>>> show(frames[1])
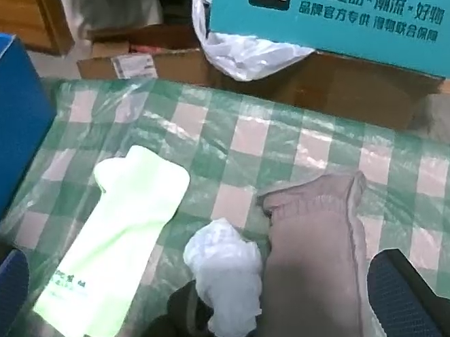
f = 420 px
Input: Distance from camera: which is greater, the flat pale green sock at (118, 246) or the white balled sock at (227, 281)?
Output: the flat pale green sock
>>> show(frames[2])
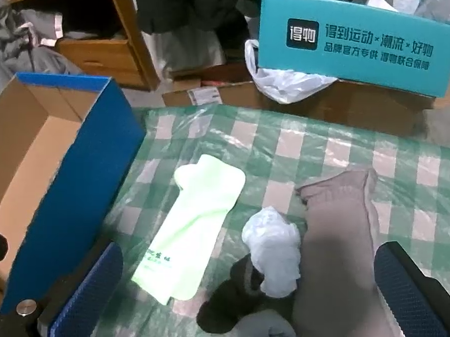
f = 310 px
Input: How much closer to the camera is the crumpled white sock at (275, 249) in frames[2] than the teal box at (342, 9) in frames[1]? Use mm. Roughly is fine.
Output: 208 mm
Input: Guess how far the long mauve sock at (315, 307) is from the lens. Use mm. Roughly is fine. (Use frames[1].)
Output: 254 mm
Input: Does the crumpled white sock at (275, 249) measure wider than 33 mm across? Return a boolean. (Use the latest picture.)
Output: true
